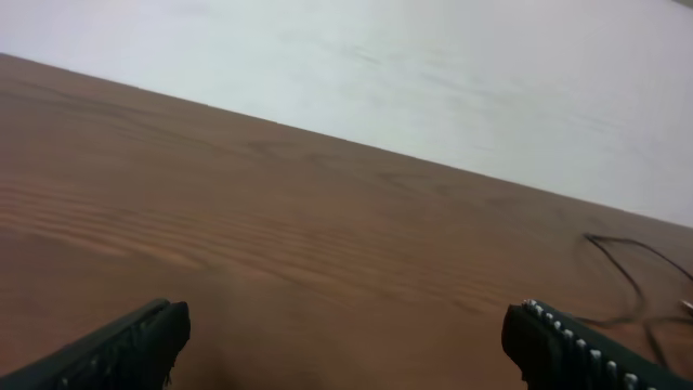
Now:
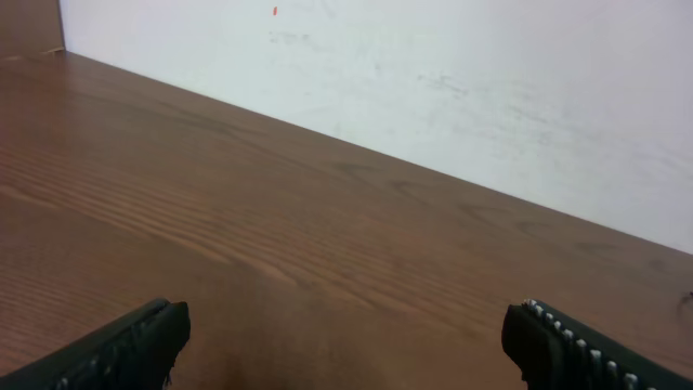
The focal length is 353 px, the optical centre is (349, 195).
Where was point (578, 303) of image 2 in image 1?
[487, 255]
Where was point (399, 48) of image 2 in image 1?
[300, 14]
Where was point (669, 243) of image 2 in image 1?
[565, 191]
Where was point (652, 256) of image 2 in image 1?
[551, 204]
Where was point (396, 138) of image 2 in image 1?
[309, 110]
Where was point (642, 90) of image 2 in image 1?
[533, 51]
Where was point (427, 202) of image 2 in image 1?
[343, 173]
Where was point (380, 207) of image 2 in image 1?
[294, 182]
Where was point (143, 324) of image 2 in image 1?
on the gripper
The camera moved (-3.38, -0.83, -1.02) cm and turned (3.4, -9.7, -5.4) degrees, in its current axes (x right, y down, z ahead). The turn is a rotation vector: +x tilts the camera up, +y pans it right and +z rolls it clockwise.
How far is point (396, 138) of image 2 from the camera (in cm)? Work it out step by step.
Same point in image 1: (309, 110)
Lens distortion: small
Corrected for the turn = (309, 110) rotated by (-3.4, 9.7, 5.4) degrees = (376, 132)
Shift in x = 376 − 396 = -20 px
Pixels from centre = 376 − 349 = 27 px
Depth = (focal length × move right − pixels from centre × move ahead) ÷ shift = (353 × (-3.38) − 27 × (-1.02)) ÷ (-20) = (-1193.14 − (-27.54)) ÷ (-20) = -1165.6 ÷ (-20) = 58.3 cm
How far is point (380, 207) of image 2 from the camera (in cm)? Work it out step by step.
Same point in image 1: (294, 182)
Lens distortion: small
Corrected for the turn = (294, 182) rotated by (-3.4, 9.7, 5.4) degrees = (355, 201)
Shift in x = 355 − 380 = -25 px
Pixels from centre = 355 − 349 = 6 px
Depth = (focal length × move right − pixels from centre × move ahead) ÷ shift = (353 × (-3.38) − 6 × (-1.02)) ÷ (-25) = (-1193.14 − (-6.12)) ÷ (-25) = -1187.02 ÷ (-25) = 47.5 cm
